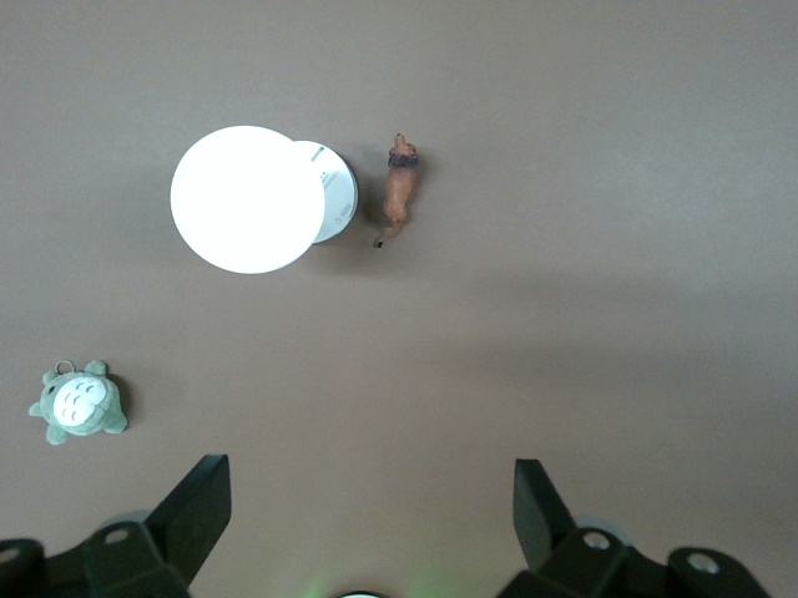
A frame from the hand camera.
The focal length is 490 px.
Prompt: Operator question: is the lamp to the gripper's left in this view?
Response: Yes

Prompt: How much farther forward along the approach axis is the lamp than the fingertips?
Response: 0.220 meters

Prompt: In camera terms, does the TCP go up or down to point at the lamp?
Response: Up

